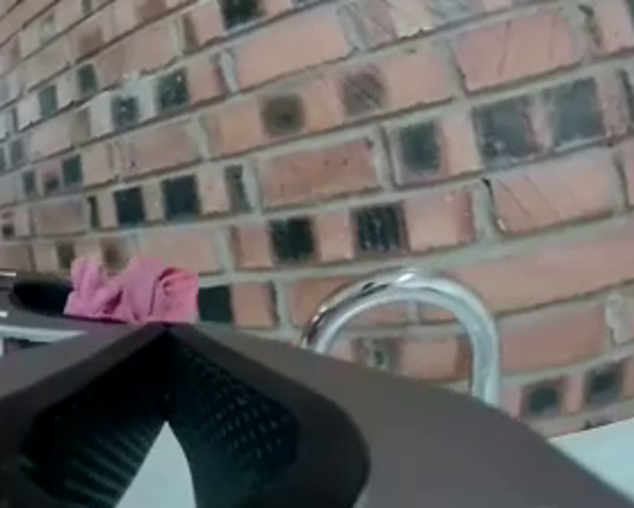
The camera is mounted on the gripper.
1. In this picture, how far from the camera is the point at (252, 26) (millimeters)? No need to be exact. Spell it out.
Two hundred ninety-two millimetres
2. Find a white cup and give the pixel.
White cup not visible
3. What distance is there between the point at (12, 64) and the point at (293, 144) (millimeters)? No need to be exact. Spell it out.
Five hundred six millimetres
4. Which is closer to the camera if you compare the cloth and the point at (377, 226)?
The cloth
